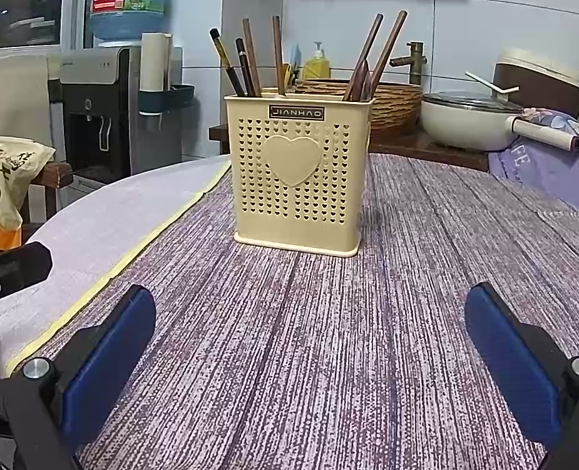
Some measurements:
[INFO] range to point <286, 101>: 33.4 cm
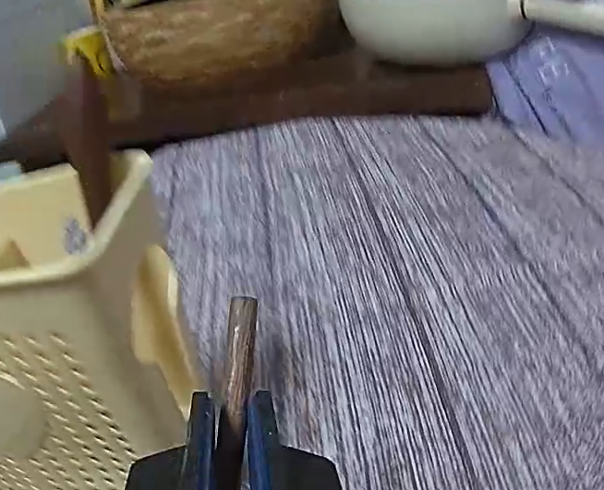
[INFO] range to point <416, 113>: 69.1 cm
